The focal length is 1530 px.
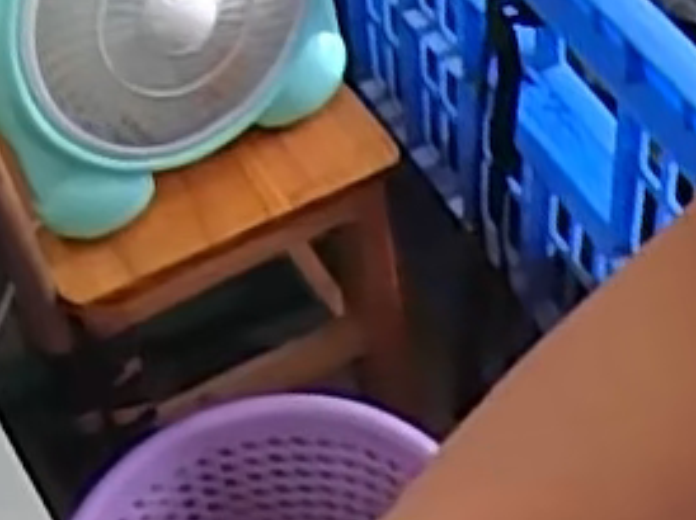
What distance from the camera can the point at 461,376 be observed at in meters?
1.177

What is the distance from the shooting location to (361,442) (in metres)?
1.002

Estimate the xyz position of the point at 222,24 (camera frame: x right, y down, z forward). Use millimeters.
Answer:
(-71, -134, 857)

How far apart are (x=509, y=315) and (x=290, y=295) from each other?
0.237 meters

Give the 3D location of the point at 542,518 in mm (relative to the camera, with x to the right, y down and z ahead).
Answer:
(46, 62, 373)

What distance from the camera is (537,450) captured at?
1.264 feet

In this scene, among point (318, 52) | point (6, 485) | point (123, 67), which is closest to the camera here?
point (6, 485)

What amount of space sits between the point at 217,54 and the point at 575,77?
203mm

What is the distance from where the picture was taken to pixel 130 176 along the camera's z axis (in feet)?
2.903

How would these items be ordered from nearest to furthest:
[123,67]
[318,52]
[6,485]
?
[6,485], [123,67], [318,52]

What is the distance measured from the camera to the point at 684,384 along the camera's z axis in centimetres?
39.4

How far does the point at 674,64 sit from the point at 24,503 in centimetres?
42.9

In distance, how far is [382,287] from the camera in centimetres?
103.1

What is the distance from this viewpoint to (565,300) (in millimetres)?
1041

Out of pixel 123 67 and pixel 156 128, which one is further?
pixel 156 128

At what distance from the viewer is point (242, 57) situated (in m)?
0.889

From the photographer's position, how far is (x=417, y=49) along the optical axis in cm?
107.5

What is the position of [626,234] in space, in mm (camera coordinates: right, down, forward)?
(161, -15, 898)

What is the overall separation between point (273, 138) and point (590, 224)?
0.199m

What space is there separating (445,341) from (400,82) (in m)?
0.198

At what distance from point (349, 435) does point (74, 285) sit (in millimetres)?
220

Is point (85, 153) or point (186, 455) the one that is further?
point (186, 455)

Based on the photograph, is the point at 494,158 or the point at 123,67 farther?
the point at 494,158
